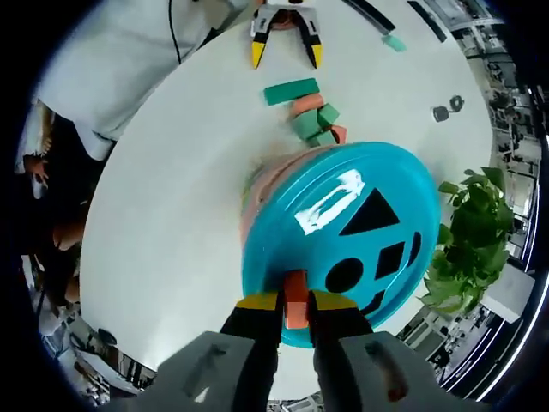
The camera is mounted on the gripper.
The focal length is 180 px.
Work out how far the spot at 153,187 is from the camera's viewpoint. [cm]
Approximately 23.7 cm.

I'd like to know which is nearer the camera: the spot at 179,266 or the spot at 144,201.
The spot at 144,201.

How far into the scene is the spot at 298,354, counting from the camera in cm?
Approximately 42.9 cm.

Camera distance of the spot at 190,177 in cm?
Approximately 25.2 cm.

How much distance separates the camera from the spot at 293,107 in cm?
Approximately 25.3 cm.

